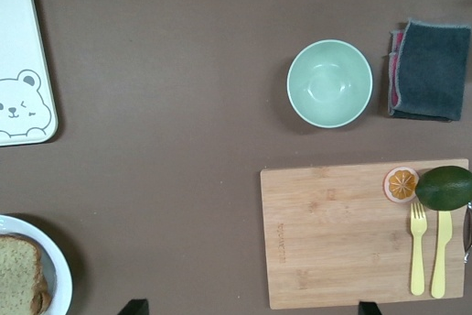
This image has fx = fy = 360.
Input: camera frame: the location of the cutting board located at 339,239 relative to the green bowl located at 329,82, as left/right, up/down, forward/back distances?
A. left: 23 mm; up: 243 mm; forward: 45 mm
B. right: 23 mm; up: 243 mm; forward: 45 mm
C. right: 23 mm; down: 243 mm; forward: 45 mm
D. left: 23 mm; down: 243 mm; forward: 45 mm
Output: C
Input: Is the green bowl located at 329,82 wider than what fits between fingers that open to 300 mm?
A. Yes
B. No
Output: B
